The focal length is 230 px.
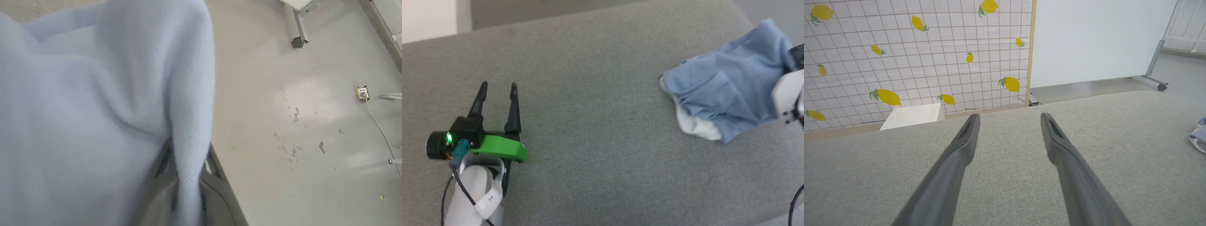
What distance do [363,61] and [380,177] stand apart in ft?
2.755

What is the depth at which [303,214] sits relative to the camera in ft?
2.727

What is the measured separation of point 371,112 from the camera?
1.488 m

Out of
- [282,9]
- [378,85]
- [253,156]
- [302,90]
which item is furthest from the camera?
[378,85]

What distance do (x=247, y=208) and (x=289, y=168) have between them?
263 millimetres

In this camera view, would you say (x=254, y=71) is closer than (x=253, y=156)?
No

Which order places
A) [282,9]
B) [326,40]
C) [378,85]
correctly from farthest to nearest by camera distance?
1. [378,85]
2. [326,40]
3. [282,9]

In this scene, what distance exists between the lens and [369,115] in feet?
4.753

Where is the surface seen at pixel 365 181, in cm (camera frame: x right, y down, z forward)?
(78.8, 33.2, 115.9)

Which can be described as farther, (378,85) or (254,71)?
(378,85)

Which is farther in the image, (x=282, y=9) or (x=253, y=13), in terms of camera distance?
(x=282, y=9)

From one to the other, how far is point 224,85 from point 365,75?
1290 millimetres

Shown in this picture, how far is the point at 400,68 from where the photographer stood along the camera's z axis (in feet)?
6.948

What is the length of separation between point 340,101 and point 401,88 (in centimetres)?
115.6

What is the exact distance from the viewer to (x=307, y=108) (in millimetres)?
1075

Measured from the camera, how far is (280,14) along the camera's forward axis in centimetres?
122.5

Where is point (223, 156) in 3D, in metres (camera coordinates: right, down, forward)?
(0.068, 0.134, 0.713)

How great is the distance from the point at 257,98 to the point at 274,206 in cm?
38.4

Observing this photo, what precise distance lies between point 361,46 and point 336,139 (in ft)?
3.437

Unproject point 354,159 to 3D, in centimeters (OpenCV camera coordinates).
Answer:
(73.2, 22.4, 116.5)

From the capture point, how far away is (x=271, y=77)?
990mm

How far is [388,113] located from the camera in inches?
65.19

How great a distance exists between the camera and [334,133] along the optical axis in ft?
3.722
